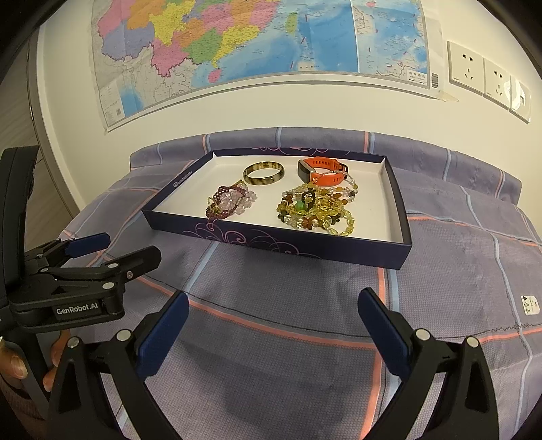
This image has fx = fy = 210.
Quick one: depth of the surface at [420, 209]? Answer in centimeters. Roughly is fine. around 21 centimeters
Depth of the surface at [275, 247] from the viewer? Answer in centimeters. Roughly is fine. around 19 centimeters
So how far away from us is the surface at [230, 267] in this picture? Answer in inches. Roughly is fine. around 7 inches
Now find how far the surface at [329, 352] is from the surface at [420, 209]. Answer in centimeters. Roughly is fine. around 20 centimeters
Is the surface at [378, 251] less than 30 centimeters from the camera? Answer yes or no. yes
